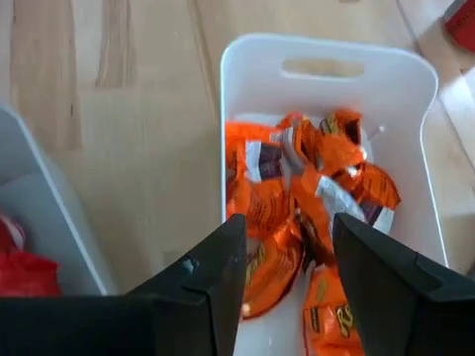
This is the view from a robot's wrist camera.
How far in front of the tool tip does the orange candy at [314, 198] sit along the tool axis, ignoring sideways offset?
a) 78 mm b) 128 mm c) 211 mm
a
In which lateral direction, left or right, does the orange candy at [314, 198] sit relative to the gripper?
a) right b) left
a
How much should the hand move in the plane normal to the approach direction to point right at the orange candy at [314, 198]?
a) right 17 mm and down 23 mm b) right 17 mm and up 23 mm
a
